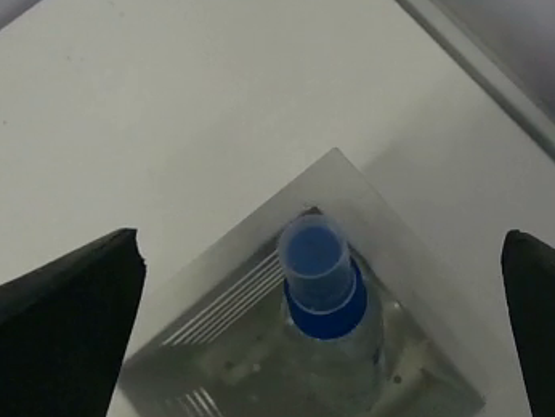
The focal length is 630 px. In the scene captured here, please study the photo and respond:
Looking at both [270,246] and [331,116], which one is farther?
[331,116]

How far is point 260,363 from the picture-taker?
0.28 metres

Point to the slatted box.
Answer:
(220,388)

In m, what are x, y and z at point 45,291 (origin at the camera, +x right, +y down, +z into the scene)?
(-0.038, 0.013, 0.110)

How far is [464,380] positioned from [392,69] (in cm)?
20.1

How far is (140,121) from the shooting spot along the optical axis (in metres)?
0.34

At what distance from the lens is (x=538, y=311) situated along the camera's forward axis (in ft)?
0.40

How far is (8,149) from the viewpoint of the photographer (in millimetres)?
348

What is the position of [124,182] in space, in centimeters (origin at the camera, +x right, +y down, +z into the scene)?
(-7.9, -1.4, 33.7)

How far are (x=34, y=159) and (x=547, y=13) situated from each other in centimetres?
27.6

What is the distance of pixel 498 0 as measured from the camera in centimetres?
32.6

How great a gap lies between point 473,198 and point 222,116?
13.9cm

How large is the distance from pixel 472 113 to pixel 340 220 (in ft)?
0.55

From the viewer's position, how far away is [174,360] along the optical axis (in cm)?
21.2

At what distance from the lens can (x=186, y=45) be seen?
34.9 centimetres

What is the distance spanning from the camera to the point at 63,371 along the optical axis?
116mm

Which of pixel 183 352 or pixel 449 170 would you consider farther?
pixel 449 170

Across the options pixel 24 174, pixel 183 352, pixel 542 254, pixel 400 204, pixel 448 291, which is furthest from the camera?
pixel 24 174
